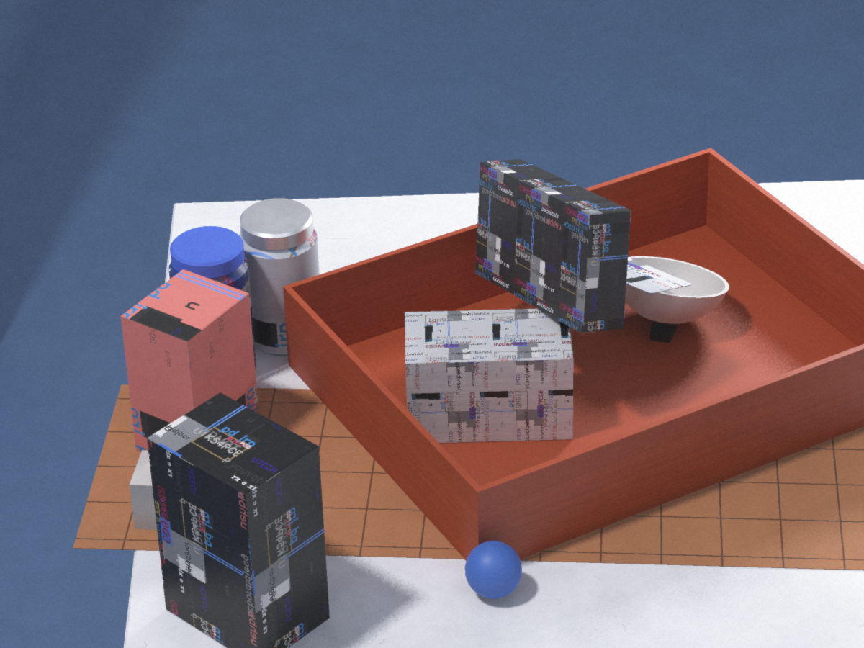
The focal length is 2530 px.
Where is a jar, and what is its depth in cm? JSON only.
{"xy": [276, 263], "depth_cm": 195.8}
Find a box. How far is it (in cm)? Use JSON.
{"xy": [553, 245], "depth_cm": 188.5}
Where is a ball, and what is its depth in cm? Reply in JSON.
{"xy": [493, 569], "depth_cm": 174.1}
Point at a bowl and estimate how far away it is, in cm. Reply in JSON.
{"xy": [678, 299], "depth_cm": 196.8}
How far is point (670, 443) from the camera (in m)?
1.818
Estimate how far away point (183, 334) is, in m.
1.823
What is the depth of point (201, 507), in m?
1.671
